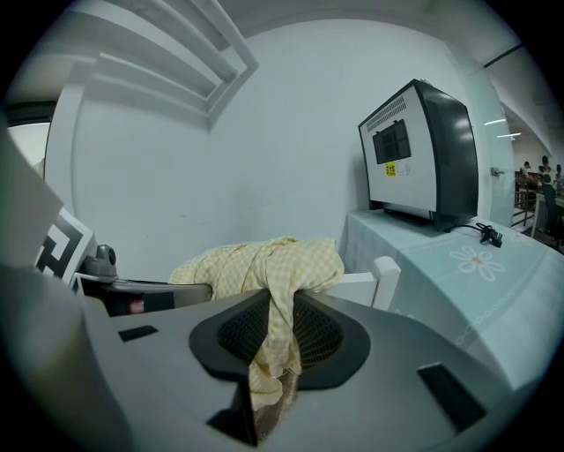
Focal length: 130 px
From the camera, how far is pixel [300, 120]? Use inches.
28.9 inches
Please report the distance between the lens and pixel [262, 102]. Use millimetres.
747 millimetres
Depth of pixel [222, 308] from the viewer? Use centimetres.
6.9 centimetres
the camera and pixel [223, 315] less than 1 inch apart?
No
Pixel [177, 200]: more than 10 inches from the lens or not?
Yes
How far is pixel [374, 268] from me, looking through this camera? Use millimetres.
140 millimetres
